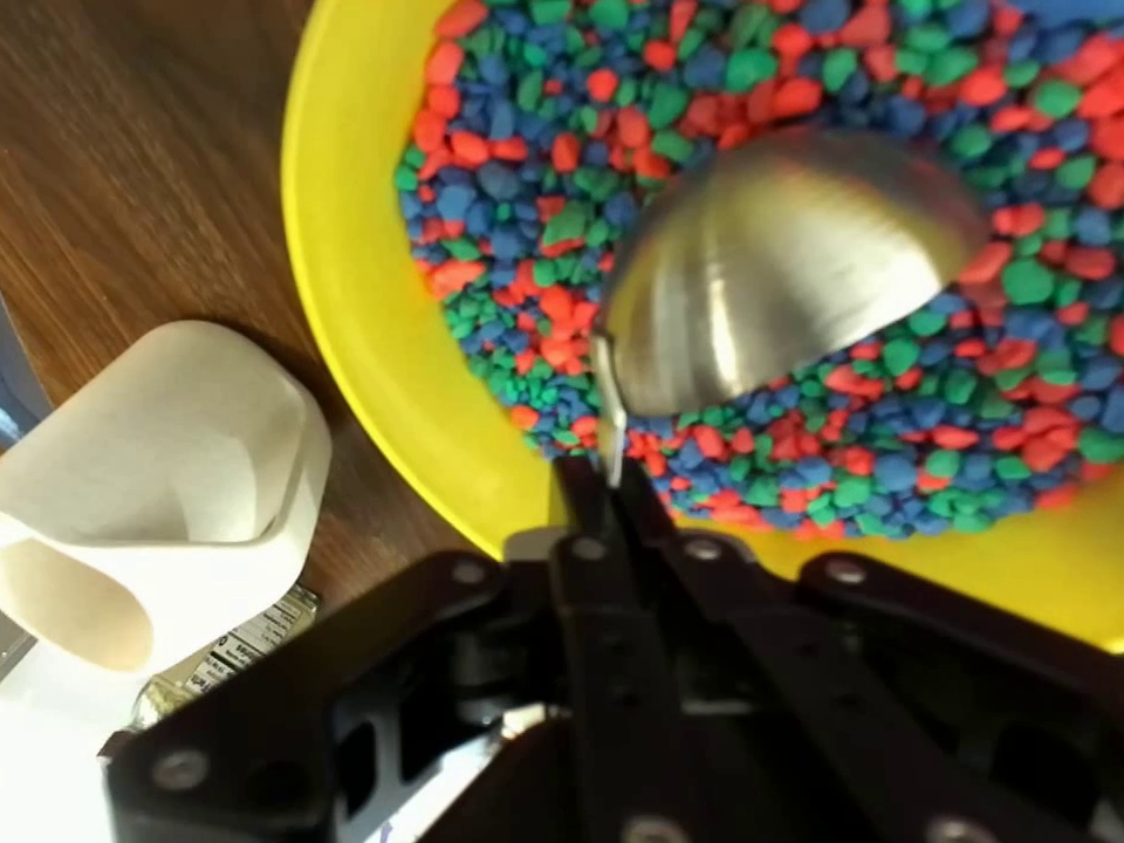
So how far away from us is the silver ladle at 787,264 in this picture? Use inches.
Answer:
About 5.0 in.
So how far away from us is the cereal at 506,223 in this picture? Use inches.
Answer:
About 7.2 in.
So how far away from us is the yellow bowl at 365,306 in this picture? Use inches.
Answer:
About 7.5 in.
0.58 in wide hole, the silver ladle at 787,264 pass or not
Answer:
No.
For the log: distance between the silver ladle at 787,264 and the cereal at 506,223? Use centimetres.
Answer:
About 7.0 cm.
